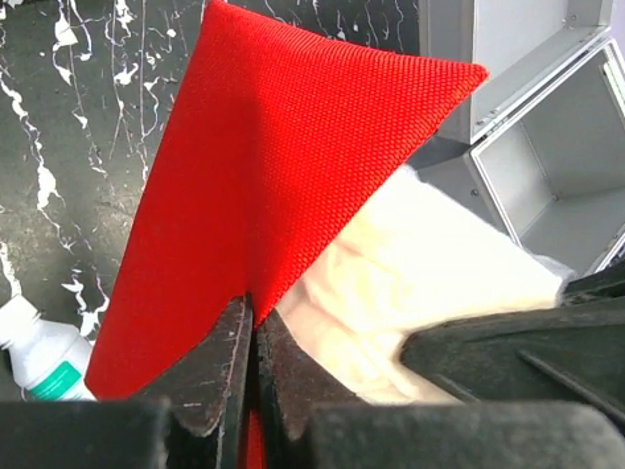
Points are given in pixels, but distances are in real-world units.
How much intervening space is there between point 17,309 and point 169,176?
0.597ft

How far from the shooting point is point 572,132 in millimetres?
583

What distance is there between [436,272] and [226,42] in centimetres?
9.7

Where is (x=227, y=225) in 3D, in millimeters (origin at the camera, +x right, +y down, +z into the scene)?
(-24, -3, 146)

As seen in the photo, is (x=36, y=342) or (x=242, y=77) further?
(x=36, y=342)

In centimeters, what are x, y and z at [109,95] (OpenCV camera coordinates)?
(-14.5, -9.9, 35.9)

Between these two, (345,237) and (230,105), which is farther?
(345,237)

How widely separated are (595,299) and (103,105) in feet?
1.05

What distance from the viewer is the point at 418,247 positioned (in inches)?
6.71

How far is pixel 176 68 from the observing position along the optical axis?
1.282ft

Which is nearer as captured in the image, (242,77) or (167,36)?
(242,77)

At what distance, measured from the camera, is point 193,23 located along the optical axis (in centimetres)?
40.4

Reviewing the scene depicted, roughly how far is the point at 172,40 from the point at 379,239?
0.30 metres

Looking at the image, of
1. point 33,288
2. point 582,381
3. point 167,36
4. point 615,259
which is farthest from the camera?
point 615,259

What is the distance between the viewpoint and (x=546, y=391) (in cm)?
16.9

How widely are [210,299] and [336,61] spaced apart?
74 mm

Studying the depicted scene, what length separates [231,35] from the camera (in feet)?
0.50

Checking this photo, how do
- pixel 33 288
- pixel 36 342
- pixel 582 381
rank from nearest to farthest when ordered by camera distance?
pixel 582 381 < pixel 36 342 < pixel 33 288

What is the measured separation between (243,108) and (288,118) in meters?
0.02

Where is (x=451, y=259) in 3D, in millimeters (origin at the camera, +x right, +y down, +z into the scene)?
(44, 8, 171)

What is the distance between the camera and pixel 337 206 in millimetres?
126

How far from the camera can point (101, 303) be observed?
338mm

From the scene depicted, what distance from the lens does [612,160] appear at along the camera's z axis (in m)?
0.57
